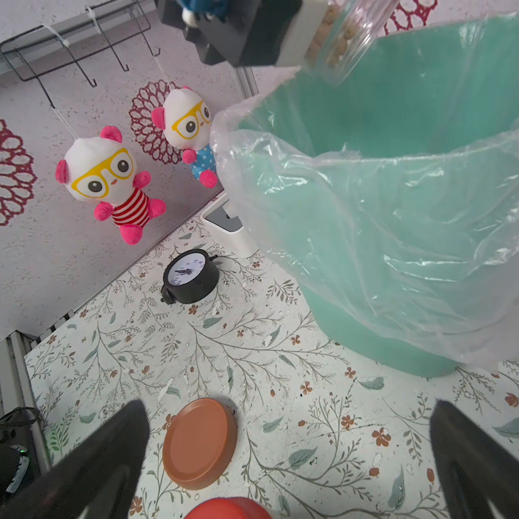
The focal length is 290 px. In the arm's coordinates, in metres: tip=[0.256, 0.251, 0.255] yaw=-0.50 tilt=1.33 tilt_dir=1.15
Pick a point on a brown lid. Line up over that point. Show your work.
Brown lid: at (199, 444)
Going straight down, the gripper lands: below the image
Offset right in the image ≈ -0.176 m
Offset up in the image ≈ 0.074 m
Image right, in the arm's axes = (cos(yaw), sin(yaw)) = (cos(-0.50), sin(-0.50)) = (0.878, -0.479)
Image up, in the arm's axes = (-sin(yaw), cos(yaw)) = (0.479, 0.878)
Move = offset right × image right + offset up × image up = -0.176 × (0.878, -0.479) + 0.074 × (0.479, 0.878) = (-0.119, 0.149) m
Goal = tip + move = (0.256, 0.251) + (-0.119, 0.149) = (0.137, 0.400) m
Distance to move = √((-0.119)² + 0.149²) = 0.191 m
Lined up to begin with (within 0.02 m)? 0.191 ≥ 0.02, so no
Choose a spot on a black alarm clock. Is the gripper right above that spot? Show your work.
Black alarm clock: at (190, 274)
Going straight down, the gripper lands: below the image
Offset right in the image ≈ -0.242 m
Offset up in the image ≈ 0.314 m
Image right, in the arm's axes = (cos(yaw), sin(yaw)) = (cos(-0.50), sin(-0.50)) = (0.878, -0.479)
Image up, in the arm's axes = (-sin(yaw), cos(yaw)) = (0.479, 0.878)
Move = offset right × image right + offset up × image up = -0.242 × (0.878, -0.479) + 0.314 × (0.479, 0.878) = (-0.062, 0.392) m
Goal = tip + move = (0.256, 0.251) + (-0.062, 0.392) = (0.194, 0.643) m
Distance to move = √((-0.062)² + 0.392²) = 0.397 m
Lined up (within 0.02 m)? 0.397 ≥ 0.02, so no
